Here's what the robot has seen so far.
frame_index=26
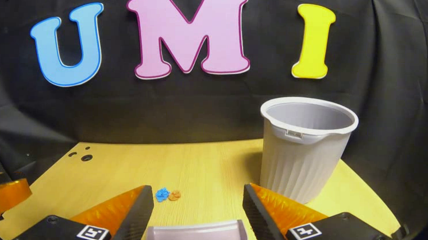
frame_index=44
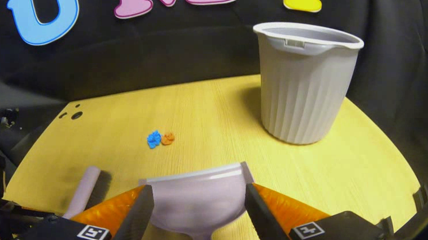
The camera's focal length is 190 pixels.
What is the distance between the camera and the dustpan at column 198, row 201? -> Approximately 11.7 inches.
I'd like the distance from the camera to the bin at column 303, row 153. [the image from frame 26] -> Approximately 11.1 inches.
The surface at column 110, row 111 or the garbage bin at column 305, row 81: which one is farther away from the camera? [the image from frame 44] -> The surface at column 110, row 111.
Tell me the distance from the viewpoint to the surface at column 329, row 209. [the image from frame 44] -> Approximately 10.0 inches.
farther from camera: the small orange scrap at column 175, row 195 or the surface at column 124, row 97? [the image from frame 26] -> The surface at column 124, row 97.
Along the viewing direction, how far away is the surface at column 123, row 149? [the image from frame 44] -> Approximately 16.9 inches.
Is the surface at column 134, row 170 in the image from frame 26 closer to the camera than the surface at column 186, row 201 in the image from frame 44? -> Nope.
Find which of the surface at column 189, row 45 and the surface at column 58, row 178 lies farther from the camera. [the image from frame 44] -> The surface at column 189, row 45.
